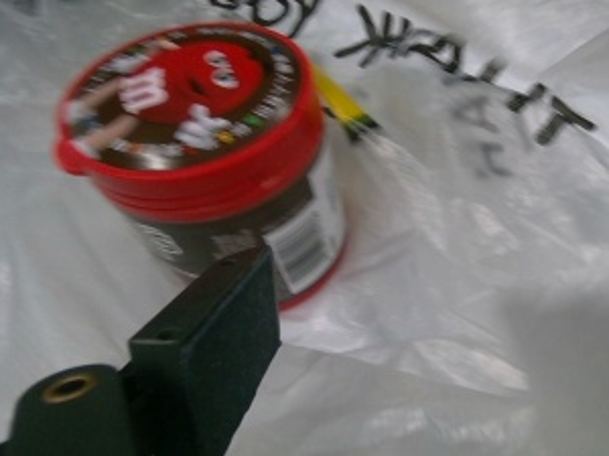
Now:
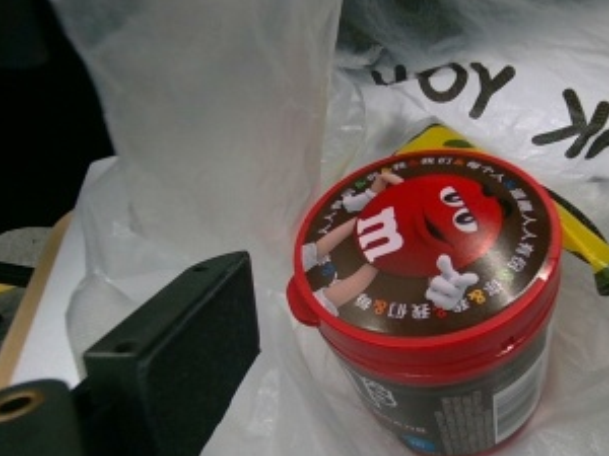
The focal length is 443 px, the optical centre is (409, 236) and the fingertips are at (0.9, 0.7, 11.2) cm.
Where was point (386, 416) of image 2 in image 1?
[181, 269]
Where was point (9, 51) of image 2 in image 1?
out of view
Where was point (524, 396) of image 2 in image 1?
[307, 245]
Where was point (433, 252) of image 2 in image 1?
[189, 103]
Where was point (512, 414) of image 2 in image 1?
[300, 262]
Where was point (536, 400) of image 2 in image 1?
[331, 256]
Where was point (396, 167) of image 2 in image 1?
[173, 35]
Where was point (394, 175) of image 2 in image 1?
[169, 42]
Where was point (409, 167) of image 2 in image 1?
[185, 35]
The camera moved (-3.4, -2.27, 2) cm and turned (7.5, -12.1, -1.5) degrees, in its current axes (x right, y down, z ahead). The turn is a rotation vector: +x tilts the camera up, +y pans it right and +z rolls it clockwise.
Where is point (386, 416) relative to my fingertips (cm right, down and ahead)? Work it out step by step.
Same point in image 1: (181, 269)
Lens distortion: small
With the camera's turn undone = (181, 269) rotated by (-7.5, 12.1, 1.5) degrees = (285, 319)
Disparity in x = 285 - 386 = -101 px
Pixels from centre = 285 - 409 = -124 px
Depth = (focal length × move right - pixels from centre × move ahead) / disparity = (443 × (-3.4) - (-124) × 2) / (-101) = (-1506.2 - (-248)) / (-101) = -1258.2 / (-101) = 12.5 cm
Right of the camera = (x - centre x) × depth / focal length = (386 - 409) × 12.5 / 443 = -0.6 cm
Down from the camera = (y - centre y) × depth / focal length = (416 - 236) × 12.5 / 443 = 5.1 cm
From the fingertips = (right, down, depth) - fingertips = (-0.6, 5.1, 12.5) - (0.9, 0.7, 11.2) = (-1.5, 4.4, 1.3) cm
Between the fingers? no
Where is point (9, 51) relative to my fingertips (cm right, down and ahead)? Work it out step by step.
Same point in image 1: out of view, so can't triangulate
Depth by eye ≈ 18.5 cm
Right of the camera = (x - centre x) × depth / focal length = (9 - 409) × 18.5 / 443 = -16.7 cm
Down from the camera = (y - centre y) × depth / focal length = (51 - 236) × 18.5 / 443 = -7.7 cm
From the fingertips = (right, down, depth) - fingertips = (-16.7, -7.7, 18.5) - (0.9, 0.7, 11.2) = (-17.6, -8.4, 7.3) cm
Between the fingers? no
